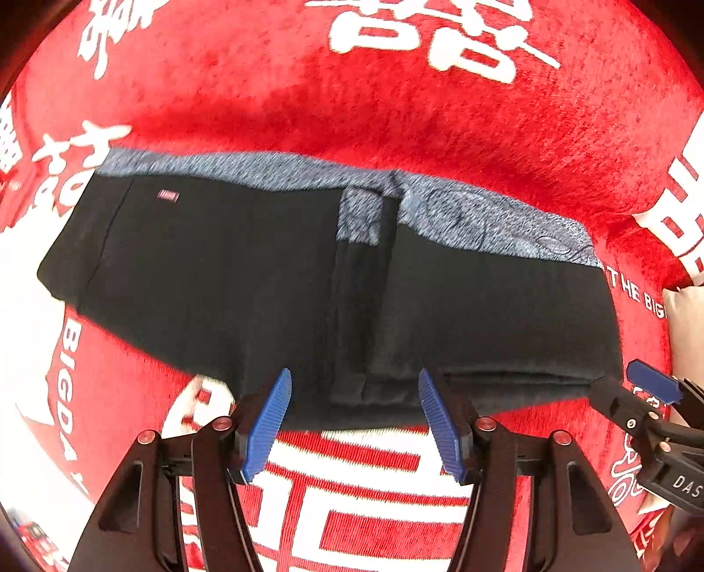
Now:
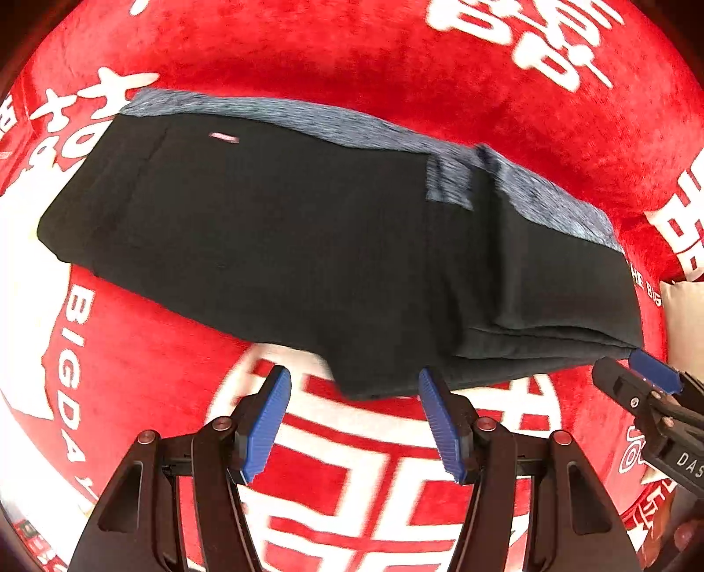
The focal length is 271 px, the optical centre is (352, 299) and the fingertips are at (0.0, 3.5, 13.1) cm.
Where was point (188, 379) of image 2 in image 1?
[149, 400]
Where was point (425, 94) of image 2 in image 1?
[351, 122]
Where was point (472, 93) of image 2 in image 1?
[398, 111]
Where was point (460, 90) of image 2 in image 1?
[383, 111]
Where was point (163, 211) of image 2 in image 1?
[125, 263]
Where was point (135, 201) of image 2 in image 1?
[107, 252]
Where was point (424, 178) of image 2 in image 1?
[337, 215]
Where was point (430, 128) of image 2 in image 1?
[366, 156]
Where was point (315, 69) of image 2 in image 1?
[247, 115]
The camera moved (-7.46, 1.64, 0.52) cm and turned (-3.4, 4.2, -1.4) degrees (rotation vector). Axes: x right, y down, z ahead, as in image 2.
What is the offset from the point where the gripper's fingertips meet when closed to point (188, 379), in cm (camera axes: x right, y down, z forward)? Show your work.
Same point in image 1: (149, 400)
Lens distortion: too large to triangulate
Depth ~ 15.2 cm
Right of the camera ~ -11.0 cm
Down from the camera ~ 5.4 cm
From the fingertips = (right, down, depth) - fingertips = (-11.0, 5.4, 15.2) - (0.0, 3.5, 13.1) = (-11.0, 1.9, 2.1) cm
Between the fingers? no
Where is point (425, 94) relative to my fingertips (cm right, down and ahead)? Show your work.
Same point in image 1: (351, 122)
Lens distortion: too large to triangulate
Depth ~ 18.1 cm
Right of the camera ~ 6.4 cm
Down from the camera ~ -18.0 cm
From the fingertips = (right, down, depth) - fingertips = (6.4, -18.0, 18.1) - (0.0, 3.5, 13.1) = (6.4, -21.5, 5.0) cm
Between the fingers? no
